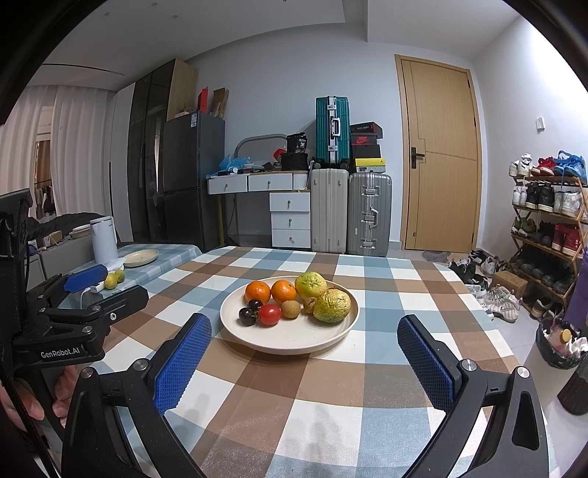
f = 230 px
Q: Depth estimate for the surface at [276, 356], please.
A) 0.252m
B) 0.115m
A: A)
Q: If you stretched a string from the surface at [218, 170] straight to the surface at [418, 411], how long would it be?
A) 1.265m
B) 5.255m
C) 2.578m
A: C)
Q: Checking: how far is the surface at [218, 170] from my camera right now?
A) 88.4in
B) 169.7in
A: A)
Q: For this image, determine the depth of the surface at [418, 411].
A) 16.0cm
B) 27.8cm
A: A)
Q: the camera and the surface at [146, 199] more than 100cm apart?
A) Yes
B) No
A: A)
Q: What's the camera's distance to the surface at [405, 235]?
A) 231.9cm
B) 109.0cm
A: A)
